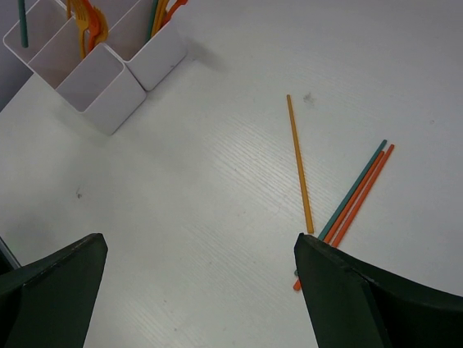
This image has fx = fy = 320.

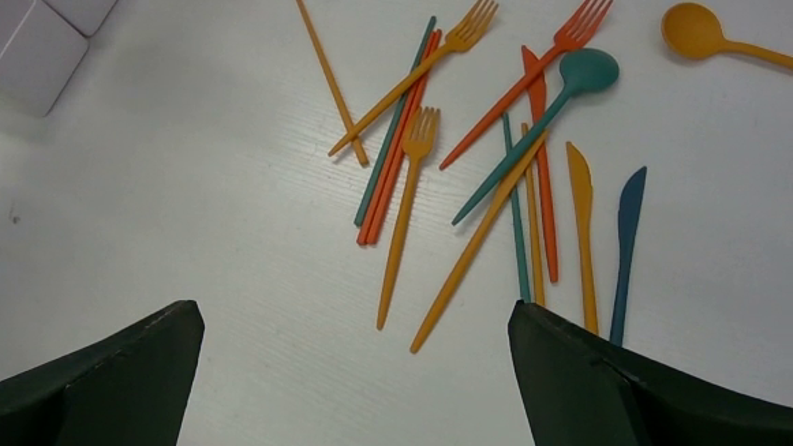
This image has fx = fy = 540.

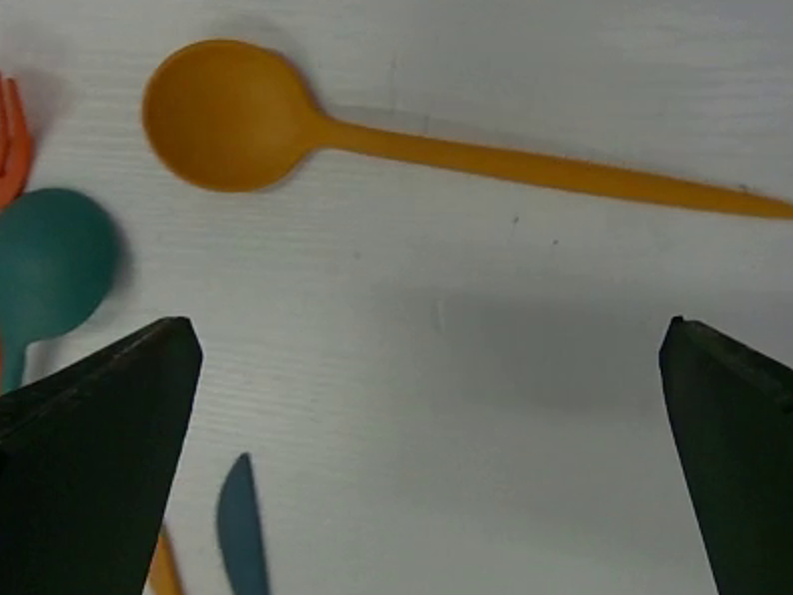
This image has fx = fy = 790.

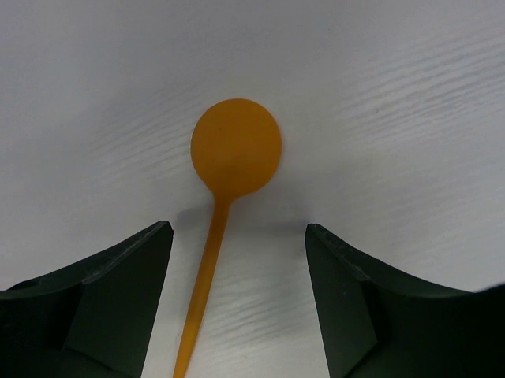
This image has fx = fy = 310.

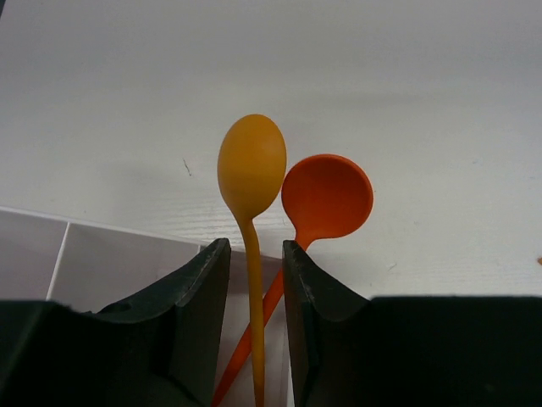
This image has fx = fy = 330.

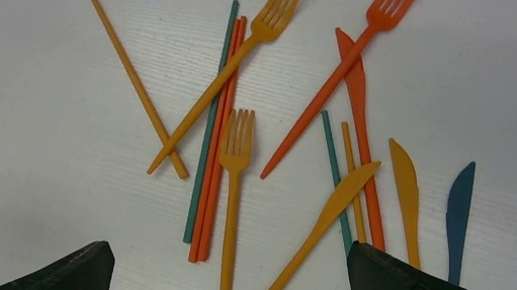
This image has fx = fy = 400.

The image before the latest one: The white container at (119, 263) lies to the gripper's left.
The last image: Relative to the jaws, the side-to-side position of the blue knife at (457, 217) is 153mm right.
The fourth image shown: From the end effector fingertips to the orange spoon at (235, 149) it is 38mm.
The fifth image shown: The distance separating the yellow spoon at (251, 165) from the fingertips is 40mm.
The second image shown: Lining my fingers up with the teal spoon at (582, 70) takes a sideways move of 167mm right.
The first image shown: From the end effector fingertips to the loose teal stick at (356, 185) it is 282mm.
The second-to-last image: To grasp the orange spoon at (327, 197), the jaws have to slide right.
